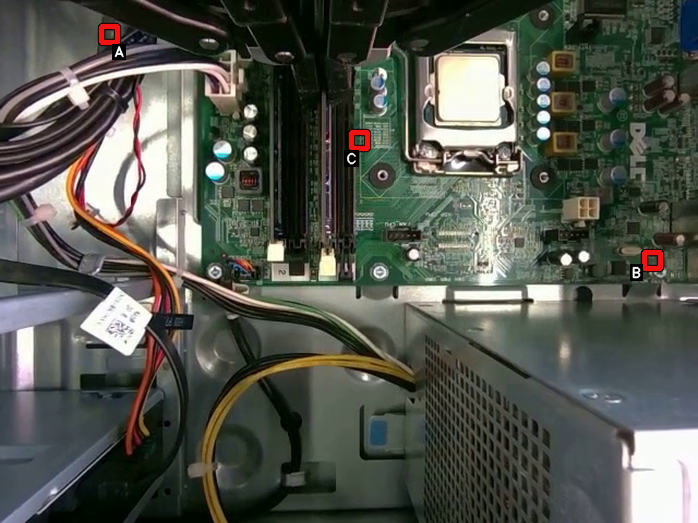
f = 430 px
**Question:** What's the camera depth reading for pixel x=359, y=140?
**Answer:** Depth: 19 cm.

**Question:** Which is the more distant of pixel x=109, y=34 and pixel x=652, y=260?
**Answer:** Pixel x=652, y=260 is deeper.

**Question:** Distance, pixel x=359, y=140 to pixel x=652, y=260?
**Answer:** 15 cm or so.

